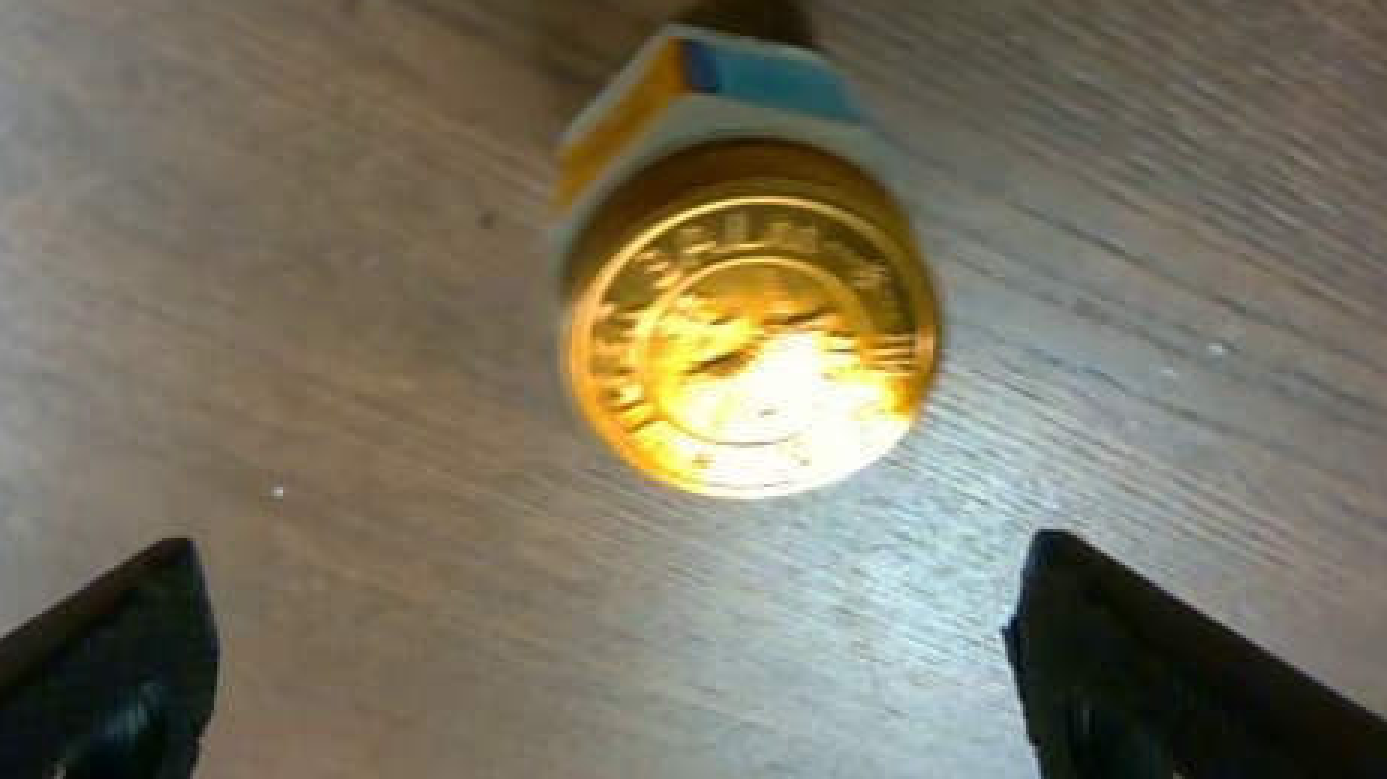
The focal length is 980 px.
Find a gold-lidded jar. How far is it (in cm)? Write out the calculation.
Pixel: (750, 314)
Edges: (558, 263), (925, 263)
Apparent size = 925 - 558 = 367 px
Actual size ~ 3.6 cm
Distance from the camera = focal length * actual size / apparent size = 980 * 3.6 / 367 = 9.6 cm
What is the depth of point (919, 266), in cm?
9.6
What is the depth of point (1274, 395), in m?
0.162
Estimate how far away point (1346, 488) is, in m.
0.172
